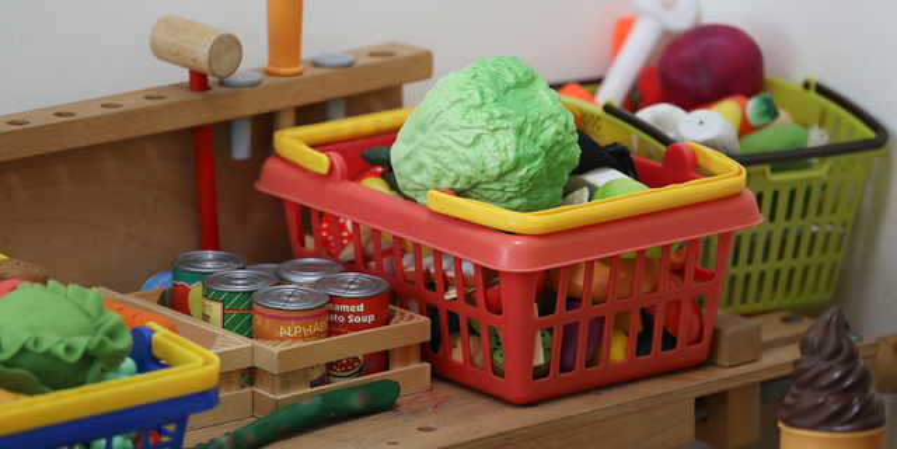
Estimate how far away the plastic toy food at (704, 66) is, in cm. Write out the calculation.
Edges: (657, 66), (763, 66)
Physical size ≈ 9.2 cm
Apparent size = 763 - 657 = 106 px
Focal length ≈ 2170 px
Depth = focal length × physical size / apparent size = 2170 × 9.2 / 106 = 188.3 cm
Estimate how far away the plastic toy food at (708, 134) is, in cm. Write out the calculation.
Edges: (677, 127), (740, 146)
Physical size ≈ 5.3 cm
Apparent size = √((740 - 677)² + (146 - 127)²) = 66 px
Depth = focal length × physical size / apparent size = 2170 × 5.3 / 66 = 174.3 cm
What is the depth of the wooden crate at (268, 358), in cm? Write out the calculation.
Edges: (126, 295), (428, 320)
Physical size ≈ 21.2 cm
Apparent size = √((428 - 126)² + (320 - 295)²) = 303 px
Depth = focal length × physical size / apparent size = 2170 × 21.2 / 303 = 151.8 cm
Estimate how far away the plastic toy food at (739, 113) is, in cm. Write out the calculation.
Edges: (688, 111), (778, 115)
Physical size ≈ 7.6 cm
Apparent size = √((778 - 688)² + (115 - 111)²) = 90 px
Depth = focal length × physical size / apparent size = 2170 × 7.6 / 90 = 183.2 cm
